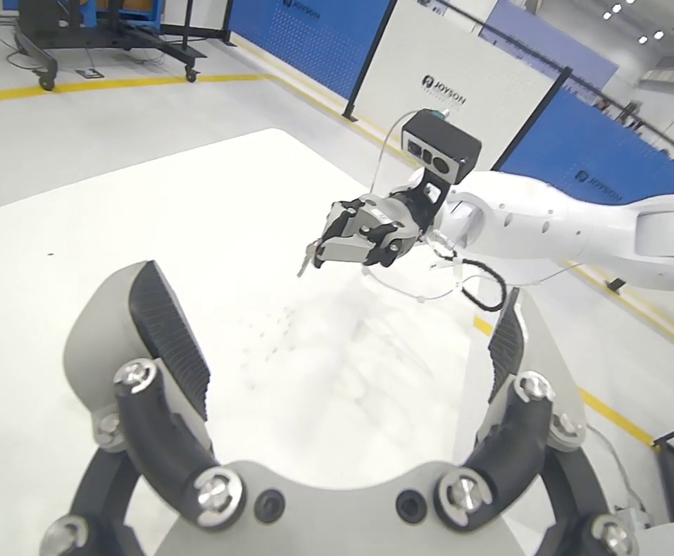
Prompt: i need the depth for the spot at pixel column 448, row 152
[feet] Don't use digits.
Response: one foot

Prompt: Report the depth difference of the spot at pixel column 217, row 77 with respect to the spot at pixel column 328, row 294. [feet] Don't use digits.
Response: seven feet

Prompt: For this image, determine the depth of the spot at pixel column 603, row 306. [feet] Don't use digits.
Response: nine feet

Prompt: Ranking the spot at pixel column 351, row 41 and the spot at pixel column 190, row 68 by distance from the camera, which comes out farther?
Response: the spot at pixel column 351, row 41

